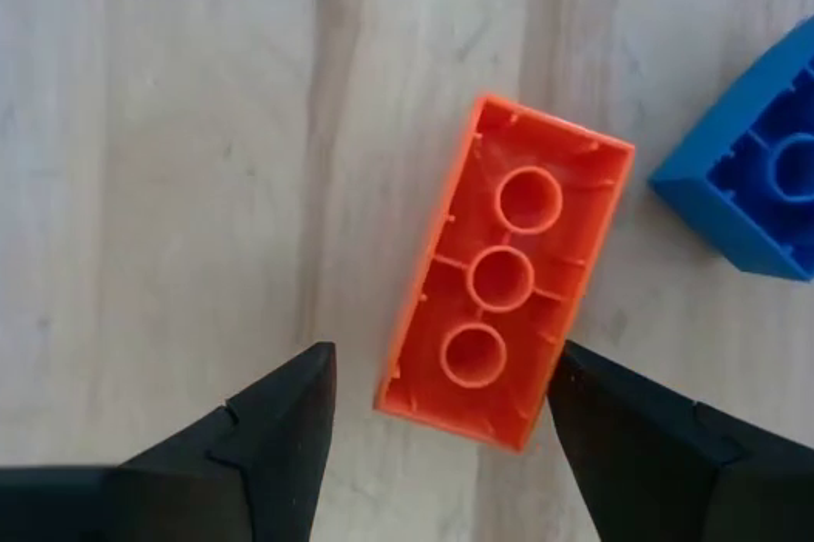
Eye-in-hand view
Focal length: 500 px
to get to the blue brick located at 774,144, which way does the gripper go and how far on each axis
Reaching the blue brick located at 774,144 means the fingers travel 63 millimeters right, 45 millimeters up and 1 millimeter forward.
Camera distance of the orange brick located at 505,271?
In this image, the depth of the orange brick located at 505,271 is roughly 97 millimeters.
Should the jaws be shifted right to match up with the orange brick located at 505,271? (Y/N)
Y
How far vertically does the orange brick located at 505,271 sit from the gripper's forward line, in the gripper's own frame?
To bring the jaws onto the orange brick located at 505,271 vertically in the wrist view, the gripper should travel 22 millimeters up.
